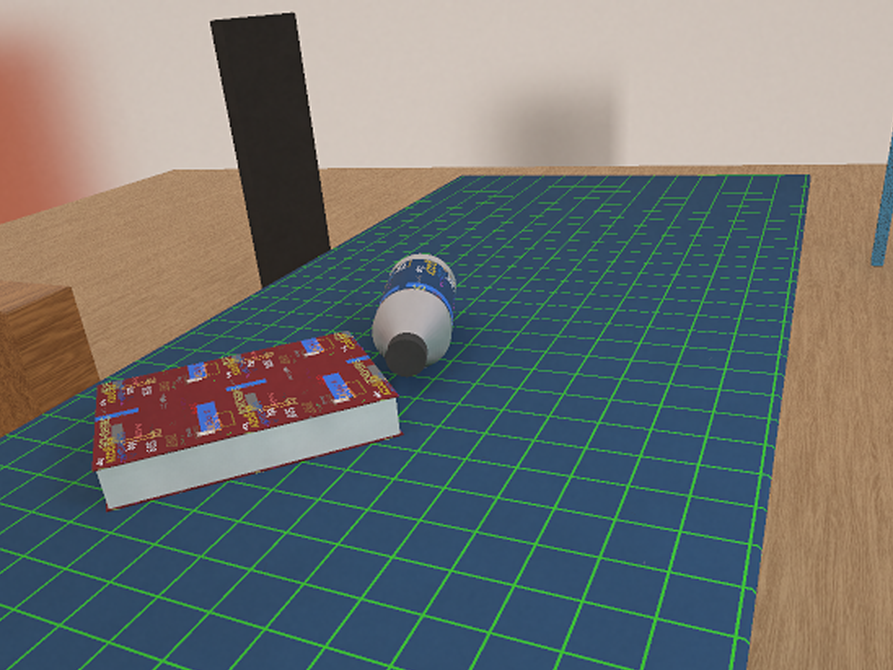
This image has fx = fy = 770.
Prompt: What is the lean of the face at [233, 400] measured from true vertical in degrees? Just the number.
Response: 90

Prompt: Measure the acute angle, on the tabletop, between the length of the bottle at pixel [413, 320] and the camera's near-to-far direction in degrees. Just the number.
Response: 5

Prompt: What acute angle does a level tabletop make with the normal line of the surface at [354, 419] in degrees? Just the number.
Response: 0

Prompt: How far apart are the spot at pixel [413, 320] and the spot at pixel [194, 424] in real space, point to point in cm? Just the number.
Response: 17.7

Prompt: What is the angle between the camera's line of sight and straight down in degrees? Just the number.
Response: 68

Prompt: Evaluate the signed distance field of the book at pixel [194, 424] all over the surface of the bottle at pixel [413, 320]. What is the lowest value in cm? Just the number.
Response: 0.9

